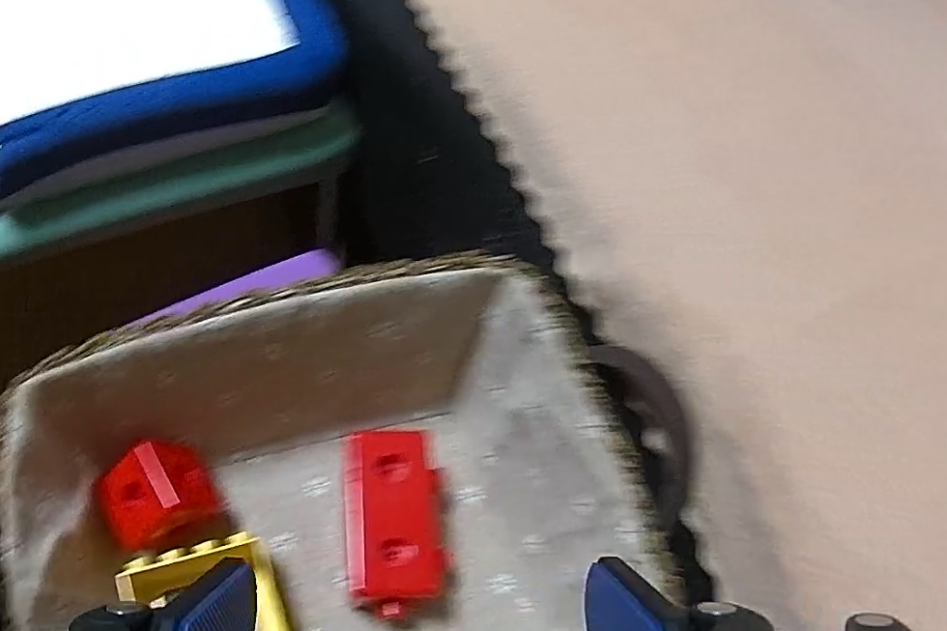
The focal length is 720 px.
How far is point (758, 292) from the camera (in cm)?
25.7
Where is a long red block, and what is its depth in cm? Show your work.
Position in the image: (396, 523)
Opposite edges: (386, 429), (402, 618)
Size in the image = √((402 − 386)² + (618 − 429)²) = 190 px
Actual size ≈ 8.3 cm
Depth = focal length × actual size ÷ size in the image = 720 × 8.3 ÷ 190 = 31.5 cm
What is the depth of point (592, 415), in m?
0.28
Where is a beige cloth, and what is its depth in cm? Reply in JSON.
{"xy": [807, 160], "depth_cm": 28.4}
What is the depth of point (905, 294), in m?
0.25
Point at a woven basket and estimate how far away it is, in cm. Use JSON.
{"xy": [591, 398], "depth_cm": 27.8}
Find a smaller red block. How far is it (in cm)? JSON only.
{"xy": [158, 494], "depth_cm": 28.3}
